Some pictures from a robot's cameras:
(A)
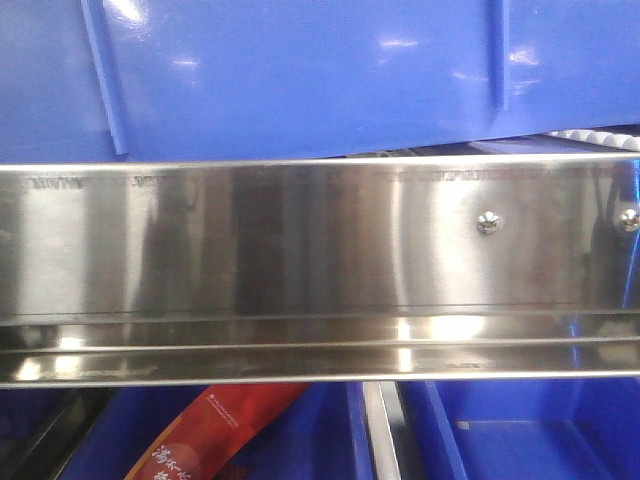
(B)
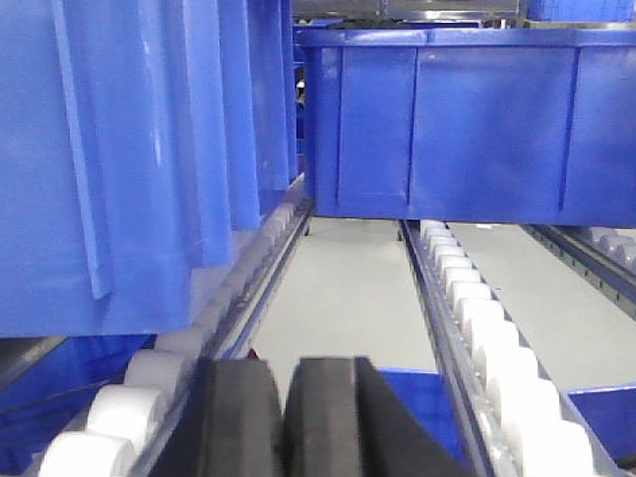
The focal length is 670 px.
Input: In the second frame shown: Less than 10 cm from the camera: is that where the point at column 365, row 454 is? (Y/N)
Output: Y.
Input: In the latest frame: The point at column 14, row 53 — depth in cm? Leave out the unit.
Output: 20.8
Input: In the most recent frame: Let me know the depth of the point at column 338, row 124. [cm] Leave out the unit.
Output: 61.3
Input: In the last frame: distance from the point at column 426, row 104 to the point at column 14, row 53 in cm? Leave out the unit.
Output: 44.1
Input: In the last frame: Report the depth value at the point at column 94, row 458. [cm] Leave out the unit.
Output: 22.9
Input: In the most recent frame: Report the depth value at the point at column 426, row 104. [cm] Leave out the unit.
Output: 59.9
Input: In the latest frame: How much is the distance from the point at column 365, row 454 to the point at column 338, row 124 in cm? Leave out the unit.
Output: 54.5
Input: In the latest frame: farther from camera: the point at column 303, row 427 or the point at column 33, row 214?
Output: point at column 33, row 214
